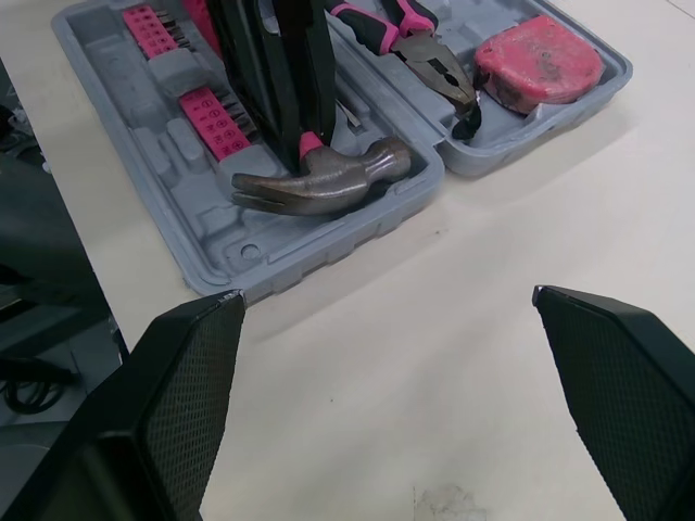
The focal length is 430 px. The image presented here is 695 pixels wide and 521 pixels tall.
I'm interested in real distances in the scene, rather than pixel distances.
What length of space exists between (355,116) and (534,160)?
0.306ft

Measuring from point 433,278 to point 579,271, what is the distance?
0.213 ft

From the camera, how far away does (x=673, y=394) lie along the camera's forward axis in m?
0.059

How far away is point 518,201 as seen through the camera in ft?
0.666

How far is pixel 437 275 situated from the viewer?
18.3cm

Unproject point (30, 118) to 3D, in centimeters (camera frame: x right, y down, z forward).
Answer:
(-16.4, -7.1, 21.9)

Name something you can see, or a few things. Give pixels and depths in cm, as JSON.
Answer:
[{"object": "tool case", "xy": [327, 255], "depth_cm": 17.7}]

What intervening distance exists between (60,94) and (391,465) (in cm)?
24.5

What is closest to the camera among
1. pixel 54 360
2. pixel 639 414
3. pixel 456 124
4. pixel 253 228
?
pixel 639 414

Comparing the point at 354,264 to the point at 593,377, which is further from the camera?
the point at 354,264

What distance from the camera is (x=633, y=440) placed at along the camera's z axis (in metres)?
0.067

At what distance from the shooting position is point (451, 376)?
0.163m

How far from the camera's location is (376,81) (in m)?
0.218

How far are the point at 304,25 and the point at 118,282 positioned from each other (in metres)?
0.127

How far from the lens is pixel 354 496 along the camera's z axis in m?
0.143

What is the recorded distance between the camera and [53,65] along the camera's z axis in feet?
0.777

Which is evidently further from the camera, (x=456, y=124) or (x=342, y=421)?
(x=456, y=124)

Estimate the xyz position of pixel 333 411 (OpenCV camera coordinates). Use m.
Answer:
(-0.005, 0.057, 0.156)
